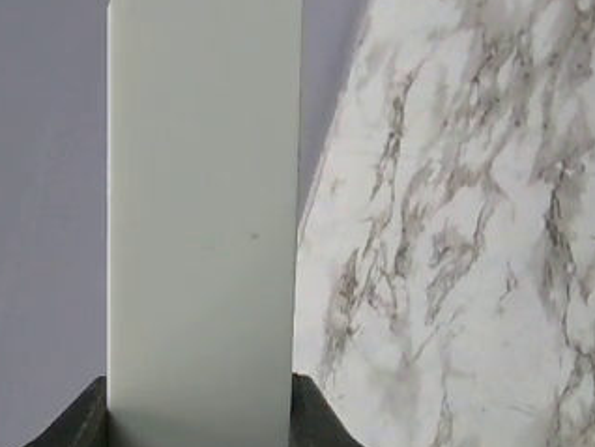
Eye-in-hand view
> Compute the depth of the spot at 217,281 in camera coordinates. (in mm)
122mm
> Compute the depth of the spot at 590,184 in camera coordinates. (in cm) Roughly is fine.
45cm
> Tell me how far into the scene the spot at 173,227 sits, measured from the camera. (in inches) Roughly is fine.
5in
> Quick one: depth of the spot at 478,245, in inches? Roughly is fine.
20in
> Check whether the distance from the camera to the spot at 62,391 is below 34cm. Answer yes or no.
no
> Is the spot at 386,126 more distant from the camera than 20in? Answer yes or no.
yes
